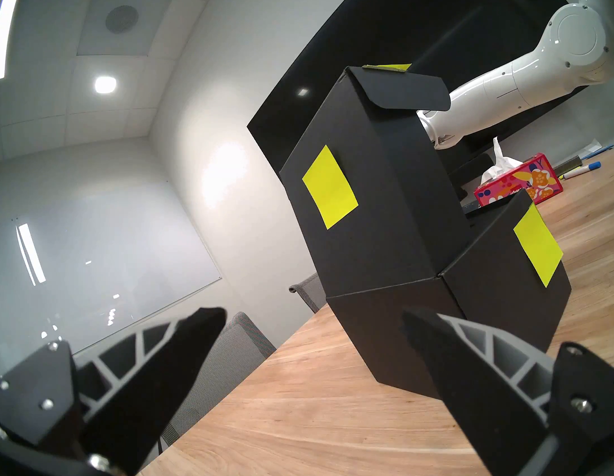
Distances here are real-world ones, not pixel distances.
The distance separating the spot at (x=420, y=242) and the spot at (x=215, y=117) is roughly 7.4 feet.
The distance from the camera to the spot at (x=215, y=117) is 6.9 feet.
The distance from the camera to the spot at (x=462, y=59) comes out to 3.2 feet.
